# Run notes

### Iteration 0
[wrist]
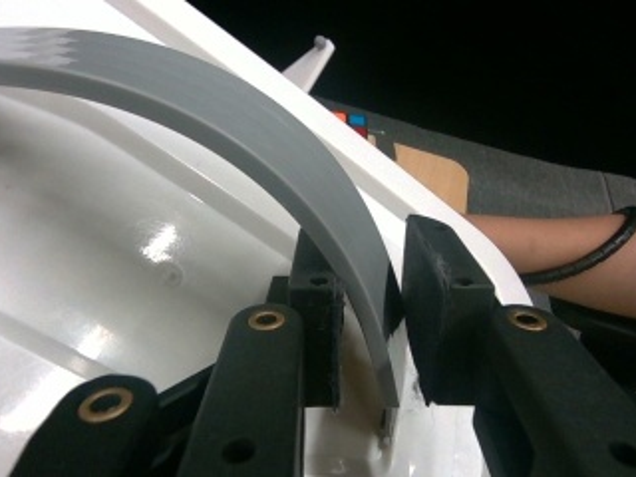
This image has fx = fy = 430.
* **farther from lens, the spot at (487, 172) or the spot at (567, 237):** The spot at (487, 172).
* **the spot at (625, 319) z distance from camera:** 0.371 m.
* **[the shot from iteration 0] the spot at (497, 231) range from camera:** 0.337 m.
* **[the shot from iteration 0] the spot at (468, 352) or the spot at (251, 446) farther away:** The spot at (468, 352).

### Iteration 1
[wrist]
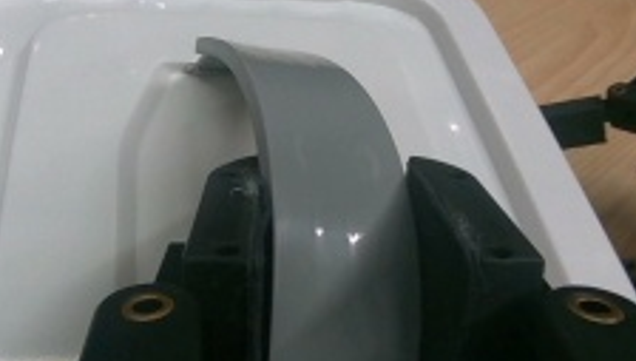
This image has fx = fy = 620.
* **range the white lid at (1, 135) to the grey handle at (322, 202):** 0.082 m.
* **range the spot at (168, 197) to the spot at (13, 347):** 0.046 m.
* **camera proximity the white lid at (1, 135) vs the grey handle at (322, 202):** The grey handle.
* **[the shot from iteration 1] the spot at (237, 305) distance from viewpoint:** 0.074 m.
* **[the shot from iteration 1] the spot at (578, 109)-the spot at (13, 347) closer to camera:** The spot at (13, 347).
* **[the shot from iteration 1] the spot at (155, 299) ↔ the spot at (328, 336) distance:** 0.024 m.
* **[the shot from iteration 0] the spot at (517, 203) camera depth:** 1.286 m.
